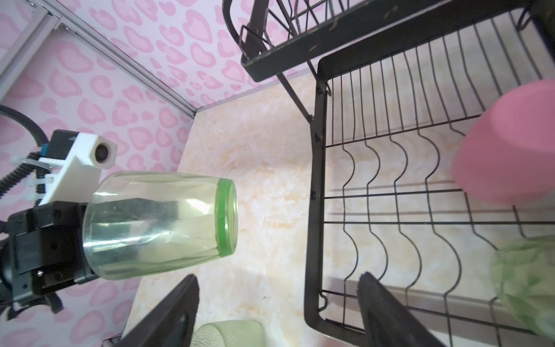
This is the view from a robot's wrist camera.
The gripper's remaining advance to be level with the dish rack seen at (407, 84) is 11.3 in.
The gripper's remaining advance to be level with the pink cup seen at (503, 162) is 3.3 in.
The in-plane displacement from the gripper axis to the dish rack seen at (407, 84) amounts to 8.8 in to the right and 2.7 in up.
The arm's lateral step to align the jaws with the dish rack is 8.8 in to the right.
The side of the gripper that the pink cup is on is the right.
